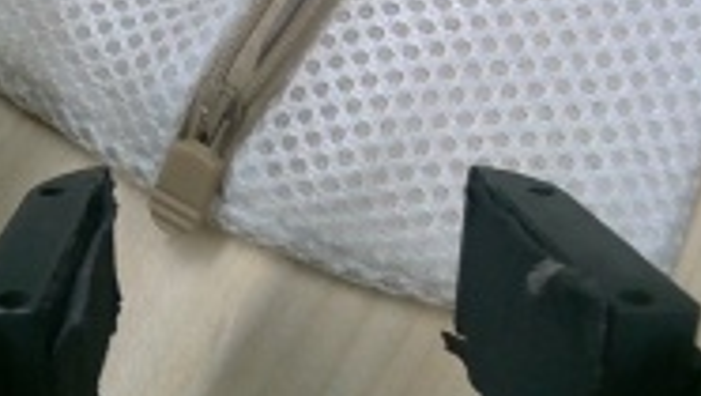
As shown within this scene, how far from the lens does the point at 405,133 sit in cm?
15.5

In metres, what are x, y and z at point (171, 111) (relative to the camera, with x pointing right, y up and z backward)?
(-0.033, 0.016, -0.148)

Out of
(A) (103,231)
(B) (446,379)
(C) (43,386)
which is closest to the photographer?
(C) (43,386)

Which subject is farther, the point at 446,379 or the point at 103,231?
the point at 446,379

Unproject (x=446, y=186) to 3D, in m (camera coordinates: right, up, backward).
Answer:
(0.017, 0.002, -0.153)

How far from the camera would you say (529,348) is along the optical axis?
88 millimetres

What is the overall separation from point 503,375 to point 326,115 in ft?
0.237

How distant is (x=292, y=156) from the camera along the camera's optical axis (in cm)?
15.3

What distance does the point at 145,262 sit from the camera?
5.84 inches

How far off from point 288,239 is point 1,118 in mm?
63

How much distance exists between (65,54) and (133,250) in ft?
0.133

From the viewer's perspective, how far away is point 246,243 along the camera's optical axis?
0.493ft

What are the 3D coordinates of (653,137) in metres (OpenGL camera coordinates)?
(0.053, 0.011, -0.155)

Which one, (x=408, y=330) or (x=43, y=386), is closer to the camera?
(x=43, y=386)

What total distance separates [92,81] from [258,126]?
0.034 meters

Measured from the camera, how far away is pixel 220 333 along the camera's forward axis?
14.5 cm

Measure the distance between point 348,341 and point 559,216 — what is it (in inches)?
2.42

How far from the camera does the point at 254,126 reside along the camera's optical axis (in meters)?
0.151

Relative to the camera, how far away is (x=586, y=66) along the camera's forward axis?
0.156 m

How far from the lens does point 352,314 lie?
0.147 metres

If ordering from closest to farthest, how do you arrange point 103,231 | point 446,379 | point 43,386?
point 43,386, point 103,231, point 446,379

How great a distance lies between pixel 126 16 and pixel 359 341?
0.246 ft
